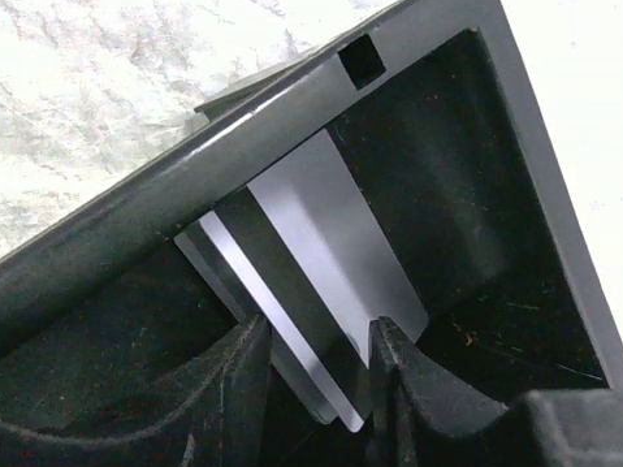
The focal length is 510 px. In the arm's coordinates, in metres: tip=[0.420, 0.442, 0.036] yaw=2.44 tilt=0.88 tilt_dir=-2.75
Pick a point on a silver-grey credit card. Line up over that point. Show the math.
Silver-grey credit card: at (316, 259)
Where the gripper would land: (306, 309)
Gap right in the image ≈ 0.003 m
Gap up in the image ≈ 0.016 m
Image right, in the arm's axes = (cos(yaw), sin(yaw)) = (cos(2.44), sin(2.44)) = (-0.764, 0.645)
Image up, in the arm's axes = (-sin(yaw), cos(yaw)) = (-0.645, -0.764)
Move = gap right * image right + gap up * image up = 0.003 * (-0.764, 0.645) + 0.016 * (-0.645, -0.764) = (-0.013, -0.010) m
Target = tip + move = (0.420, 0.442) + (-0.013, -0.010) = (0.407, 0.432) m
Length of the move = sqrt((-0.013)^2 + (-0.010)^2) = 0.016 m
Already lined up (within 0.02 m)? 0.016 < 0.02, so yes
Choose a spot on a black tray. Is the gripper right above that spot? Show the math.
Black tray: at (303, 109)
Where the gripper would land: (306, 309)
Gap right in the image ≈ -0.034 m
Gap up in the image ≈ 0.050 m
Image right, in the arm's axes = (cos(yaw), sin(yaw)) = (cos(2.44), sin(2.44)) = (-0.764, 0.645)
Image up, in the arm's axes = (-sin(yaw), cos(yaw)) = (-0.645, -0.764)
Move = gap right * image right + gap up * image up = -0.034 * (-0.764, 0.645) + 0.050 * (-0.645, -0.764) = (-0.006, -0.060) m
Target = tip + move = (0.420, 0.442) + (-0.006, -0.060) = (0.414, 0.382) m
Length of the move = sqrt((-0.006)^2 + (-0.060)^2) = 0.060 m
Lined up (within 0.02 m)? 0.060 >= 0.02, so no
